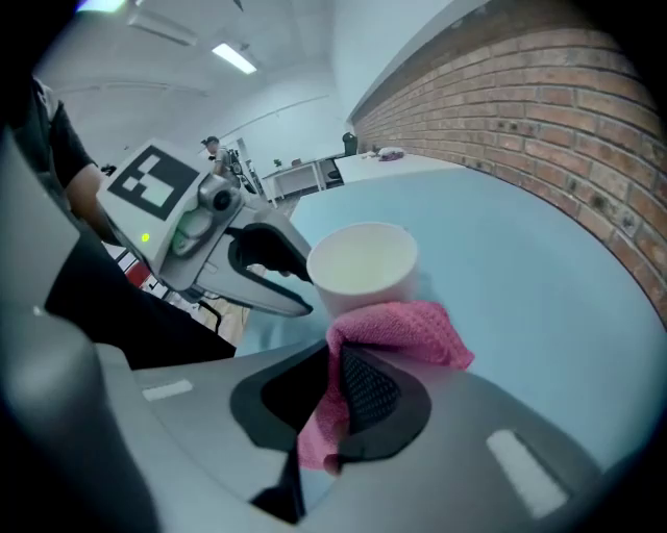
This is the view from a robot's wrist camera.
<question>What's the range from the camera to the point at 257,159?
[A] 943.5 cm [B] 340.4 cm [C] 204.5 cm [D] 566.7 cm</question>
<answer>B</answer>
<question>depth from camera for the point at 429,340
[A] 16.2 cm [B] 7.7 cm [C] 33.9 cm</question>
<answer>B</answer>
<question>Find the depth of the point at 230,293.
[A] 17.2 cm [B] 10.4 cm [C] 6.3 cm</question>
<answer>B</answer>
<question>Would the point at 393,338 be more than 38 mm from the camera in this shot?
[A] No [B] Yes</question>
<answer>B</answer>
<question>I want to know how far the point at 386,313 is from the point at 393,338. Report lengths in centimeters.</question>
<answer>1.6 cm</answer>
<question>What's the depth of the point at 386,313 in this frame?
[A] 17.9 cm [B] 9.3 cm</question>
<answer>B</answer>
